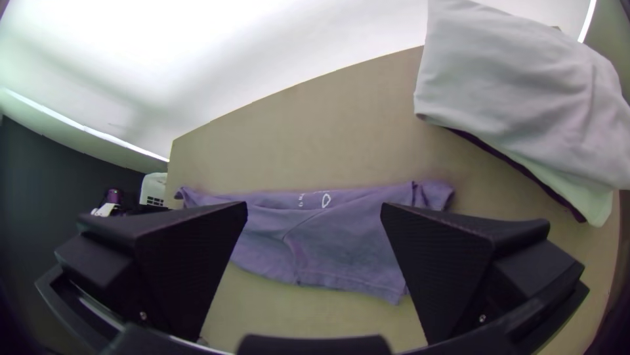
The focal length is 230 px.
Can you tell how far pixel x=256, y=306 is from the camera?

361 millimeters

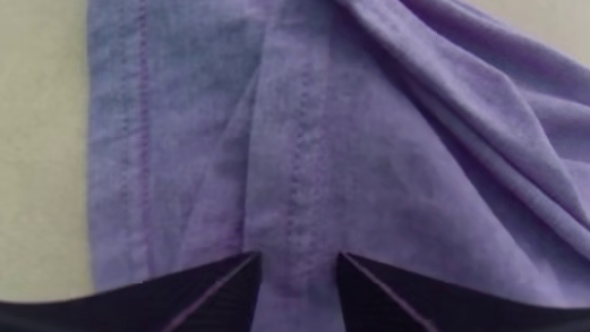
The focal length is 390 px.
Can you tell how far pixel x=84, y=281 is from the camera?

109 millimeters

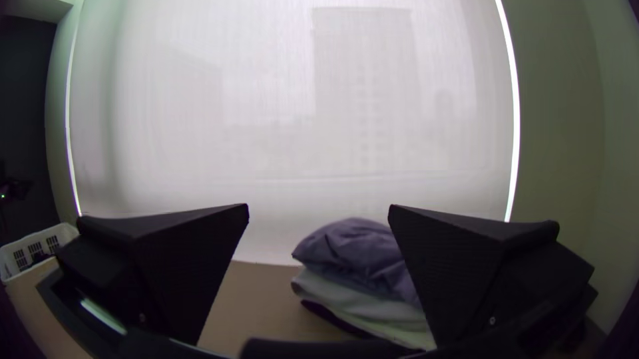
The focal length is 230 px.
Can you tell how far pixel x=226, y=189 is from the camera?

579 millimeters

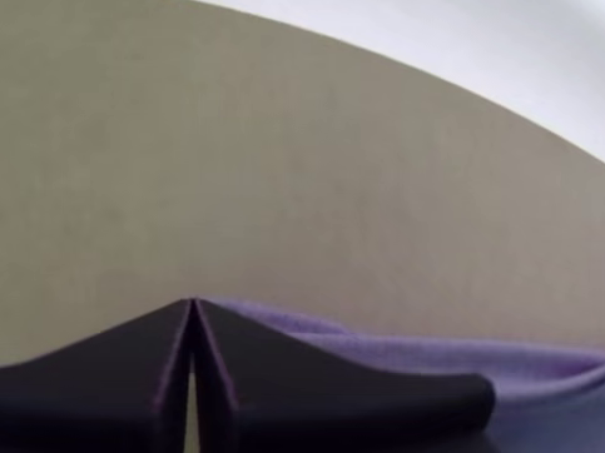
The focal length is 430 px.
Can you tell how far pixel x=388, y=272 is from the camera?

257 millimeters

